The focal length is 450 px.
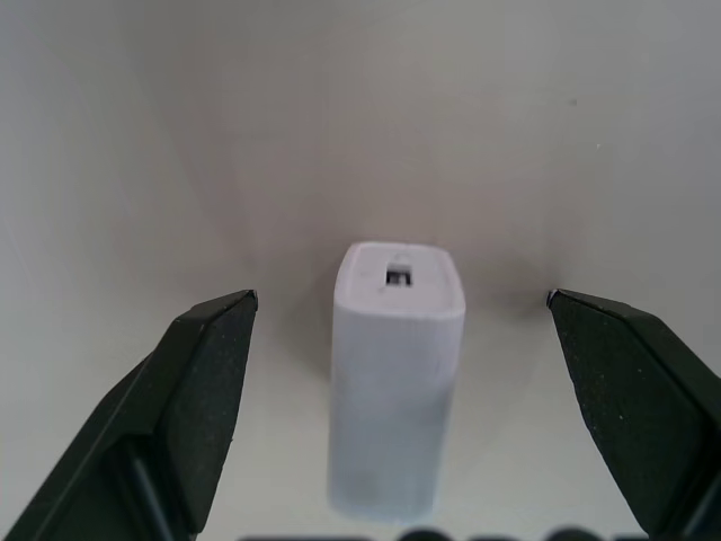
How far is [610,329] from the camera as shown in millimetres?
79

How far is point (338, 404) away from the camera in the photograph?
3.36 inches

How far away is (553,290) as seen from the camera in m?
0.103

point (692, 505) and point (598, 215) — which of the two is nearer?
point (692, 505)

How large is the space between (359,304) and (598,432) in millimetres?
52

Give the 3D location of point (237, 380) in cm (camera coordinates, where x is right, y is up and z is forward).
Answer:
(-2.5, -2.2, 8.9)

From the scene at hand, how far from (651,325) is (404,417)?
0.045 m

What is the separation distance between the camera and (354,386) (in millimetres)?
82

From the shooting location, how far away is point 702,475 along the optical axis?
0.199ft

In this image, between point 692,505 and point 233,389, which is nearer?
point 692,505

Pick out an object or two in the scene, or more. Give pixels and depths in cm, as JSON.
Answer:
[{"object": "white charger", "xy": [398, 383], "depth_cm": 8.1}]

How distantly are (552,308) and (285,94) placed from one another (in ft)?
0.248

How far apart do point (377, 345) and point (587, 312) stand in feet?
0.139

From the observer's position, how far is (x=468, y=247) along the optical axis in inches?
4.02

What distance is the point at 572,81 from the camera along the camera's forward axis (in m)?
0.087

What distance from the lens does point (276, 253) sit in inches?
4.13

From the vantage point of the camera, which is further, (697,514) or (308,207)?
(308,207)

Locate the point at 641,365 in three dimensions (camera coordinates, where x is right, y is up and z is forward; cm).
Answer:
(4.4, -1.5, 7.0)
